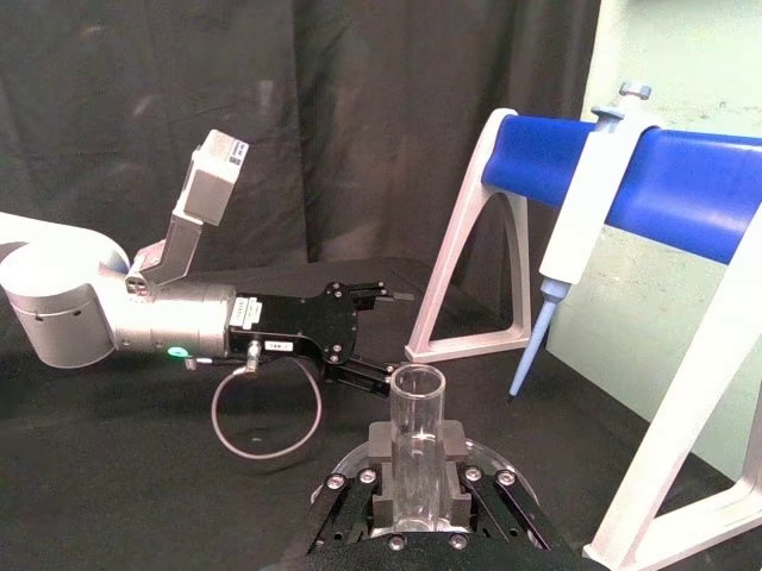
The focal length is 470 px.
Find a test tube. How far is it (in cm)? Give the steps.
Position in the image: (408, 409)
Endpoints: (392, 447), (442, 447)
Size in pixels = 442 - 392 = 50 px
Real size ≈ 1.5 cm
Depth = focal length × real size / size in pixels = 470 × 1.5 / 50 = 14.1 cm
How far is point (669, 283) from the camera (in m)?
0.725
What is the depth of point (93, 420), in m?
0.416
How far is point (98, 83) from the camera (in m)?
0.617
